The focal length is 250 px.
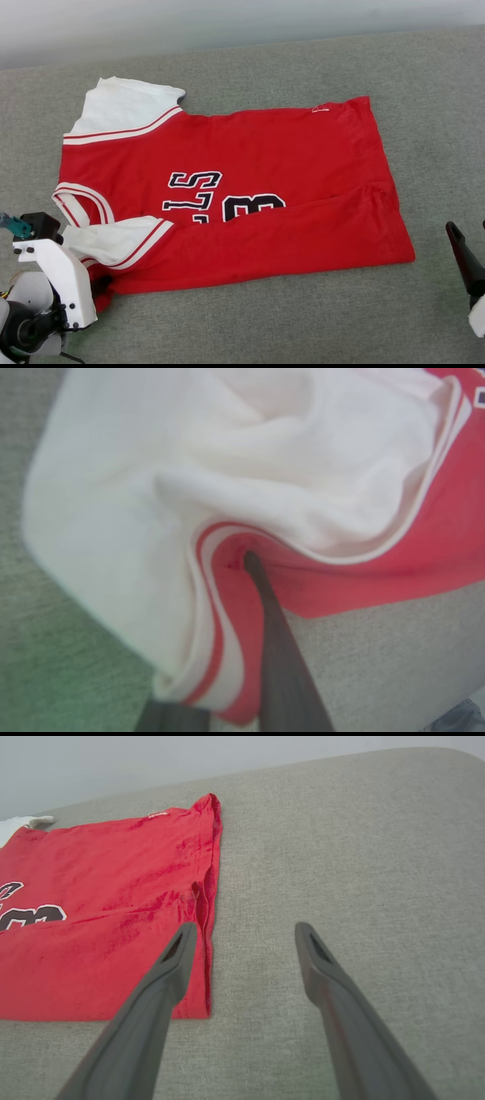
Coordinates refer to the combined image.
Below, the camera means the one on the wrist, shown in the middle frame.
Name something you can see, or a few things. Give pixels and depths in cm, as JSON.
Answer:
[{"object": "garment", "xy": [430, 520], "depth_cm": 10.9}]

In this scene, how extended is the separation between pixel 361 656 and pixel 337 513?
81 millimetres

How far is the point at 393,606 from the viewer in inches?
4.84

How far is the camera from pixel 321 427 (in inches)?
3.23

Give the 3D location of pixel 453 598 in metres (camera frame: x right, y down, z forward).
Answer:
(0.123, 0.029, 0.139)

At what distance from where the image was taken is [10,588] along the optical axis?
0.071 metres

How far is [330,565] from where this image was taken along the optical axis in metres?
0.097

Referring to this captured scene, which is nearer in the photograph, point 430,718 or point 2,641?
point 2,641

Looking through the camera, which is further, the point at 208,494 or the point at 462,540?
the point at 462,540

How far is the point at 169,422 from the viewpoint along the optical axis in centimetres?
7.2

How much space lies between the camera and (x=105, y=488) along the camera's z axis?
7.1cm

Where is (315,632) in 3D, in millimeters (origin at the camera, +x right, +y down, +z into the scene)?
(33, 37, 111)

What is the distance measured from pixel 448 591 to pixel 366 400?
11.6cm

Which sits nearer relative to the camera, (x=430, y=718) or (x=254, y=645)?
(x=254, y=645)

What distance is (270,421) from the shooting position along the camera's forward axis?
79mm

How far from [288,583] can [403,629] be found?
0.081 metres

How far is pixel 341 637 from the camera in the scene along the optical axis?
0.386ft

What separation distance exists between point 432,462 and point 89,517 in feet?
0.430
